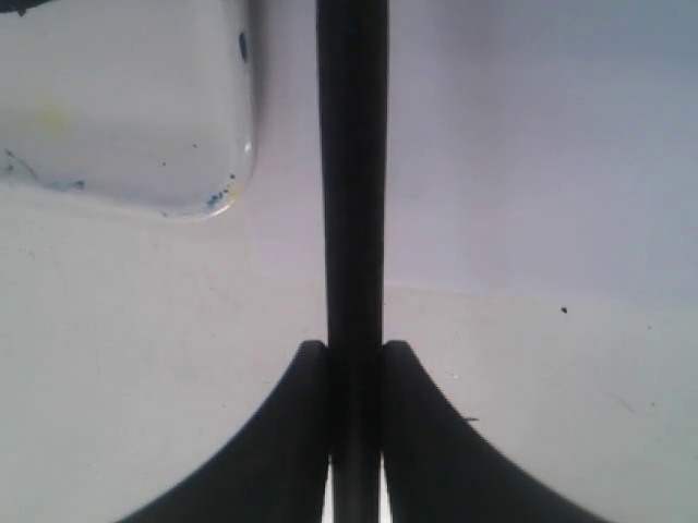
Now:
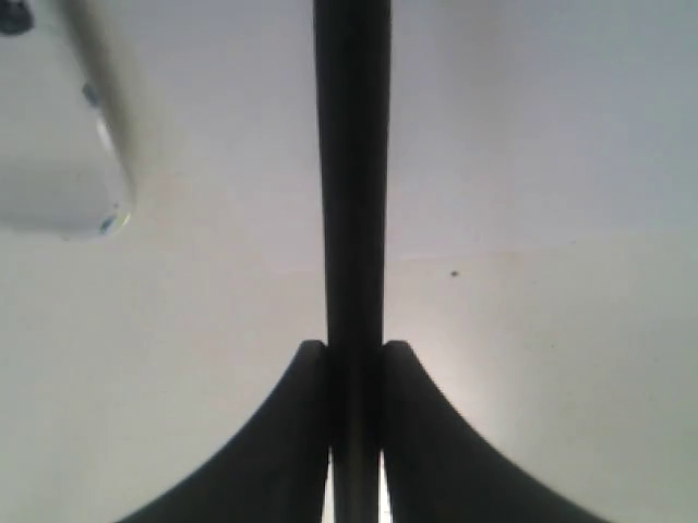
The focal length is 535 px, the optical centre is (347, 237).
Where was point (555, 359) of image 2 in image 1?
[661, 409]
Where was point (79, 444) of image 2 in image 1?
[94, 459]
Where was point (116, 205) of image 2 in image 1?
[229, 181]
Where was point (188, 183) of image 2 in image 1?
[302, 170]
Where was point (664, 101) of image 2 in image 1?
out of view
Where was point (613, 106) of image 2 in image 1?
out of view
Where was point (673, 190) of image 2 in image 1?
out of view
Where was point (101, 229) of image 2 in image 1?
[209, 204]
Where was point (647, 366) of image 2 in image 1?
out of view
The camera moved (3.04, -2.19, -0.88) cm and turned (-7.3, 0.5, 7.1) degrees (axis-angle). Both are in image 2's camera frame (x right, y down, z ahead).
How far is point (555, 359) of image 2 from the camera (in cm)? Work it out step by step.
Same point in image 1: (661, 409)
Lens distortion: small
Corrected for the turn = (661, 409) rotated by (7.3, -0.5, -7.1) degrees = (660, 298)
Disparity in x = 660 - 555 = 105 px
Pixels from centre = 660 - 347 = 313 px
Depth = (focal length * move right - pixels from centre * move ahead) / disparity = (535 * 3.04 - 313 * (-0.88)) / 105 = (1626.4 - (-275.44)) / 105 = 1901.84 / 105 = 18.1 cm
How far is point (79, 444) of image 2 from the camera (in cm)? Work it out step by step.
Same point in image 1: (94, 459)
Lens distortion: small
Corrected for the turn = (94, 459) rotated by (7.3, -0.5, -7.1) degrees = (124, 412)
Disparity in x = 124 - 79 = 45 px
Pixels from centre = 124 - 347 = -223 px
Depth = (focal length * move right - pixels from centre * move ahead) / disparity = (535 * 3.04 - (-223) * (-0.88)) / 45 = (1626.4 - 196.24) / 45 = 1430.16 / 45 = 31.8 cm
